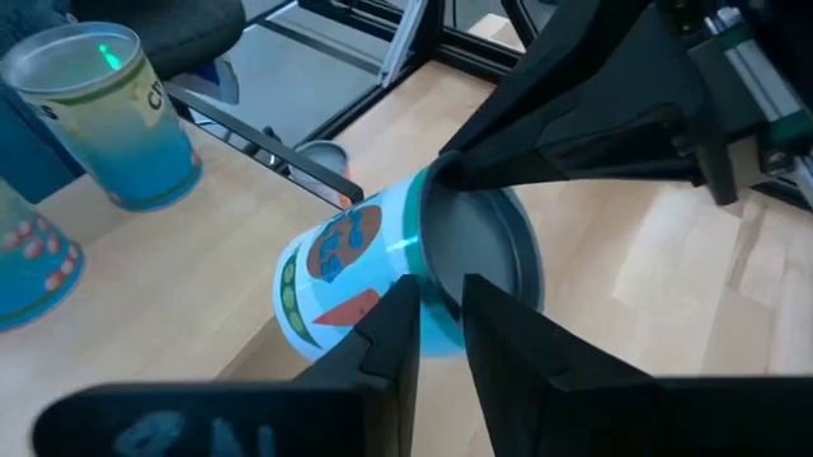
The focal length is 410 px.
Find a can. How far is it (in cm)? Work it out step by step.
Position in the image: (78, 69)
Edges: (67, 149), (154, 72)
Size in the image = √((154 − 67)² + (149 − 72)²) = 116 px
Actual size ≈ 6.7 cm
Depth = focal length × actual size / size in the image = 410 × 6.7 / 116 = 23.7 cm
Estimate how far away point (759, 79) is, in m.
0.082
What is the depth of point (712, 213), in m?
0.474
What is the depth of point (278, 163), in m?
0.309
